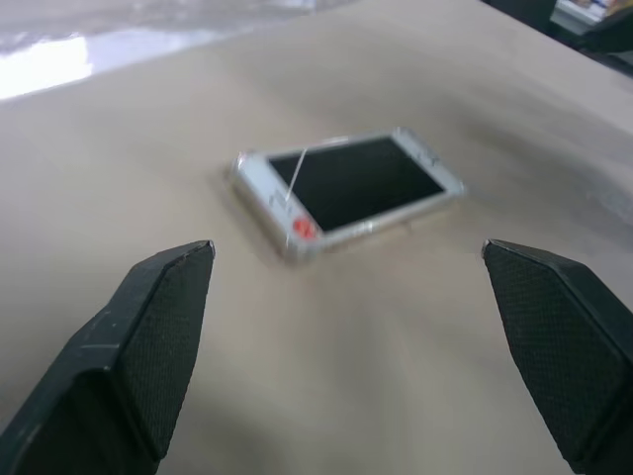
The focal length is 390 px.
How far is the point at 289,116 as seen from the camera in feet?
0.692

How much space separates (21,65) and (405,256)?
0.194 meters

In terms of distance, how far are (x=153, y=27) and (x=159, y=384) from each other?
9.42 inches

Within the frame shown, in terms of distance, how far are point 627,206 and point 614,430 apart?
0.267 metres

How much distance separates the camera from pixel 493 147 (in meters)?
0.258

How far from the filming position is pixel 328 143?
0.204 meters

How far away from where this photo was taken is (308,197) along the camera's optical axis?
0.170m

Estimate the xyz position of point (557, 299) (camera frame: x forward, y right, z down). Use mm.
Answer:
(71, 44, 11)

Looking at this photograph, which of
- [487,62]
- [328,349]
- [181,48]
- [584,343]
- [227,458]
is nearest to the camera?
[584,343]

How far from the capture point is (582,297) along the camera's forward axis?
0.217ft

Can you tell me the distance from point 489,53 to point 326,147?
11.36 inches

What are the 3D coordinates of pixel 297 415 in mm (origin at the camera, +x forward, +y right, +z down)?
(105, -5, 48)

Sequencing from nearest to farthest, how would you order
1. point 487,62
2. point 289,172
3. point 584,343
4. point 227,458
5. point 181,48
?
point 584,343
point 227,458
point 289,172
point 181,48
point 487,62

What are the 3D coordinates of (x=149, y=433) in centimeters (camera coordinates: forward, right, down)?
(6.3, -2.7, 3.2)

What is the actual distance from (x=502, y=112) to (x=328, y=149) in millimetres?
180

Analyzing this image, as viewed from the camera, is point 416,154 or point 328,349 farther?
point 416,154

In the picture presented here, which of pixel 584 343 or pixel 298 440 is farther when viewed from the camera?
pixel 298 440

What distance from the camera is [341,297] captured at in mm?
143

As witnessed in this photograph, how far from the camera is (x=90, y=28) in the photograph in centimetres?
21.5

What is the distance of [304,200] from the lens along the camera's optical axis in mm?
169

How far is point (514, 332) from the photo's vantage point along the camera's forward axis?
86 millimetres

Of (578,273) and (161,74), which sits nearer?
(578,273)

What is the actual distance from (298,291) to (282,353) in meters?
0.027
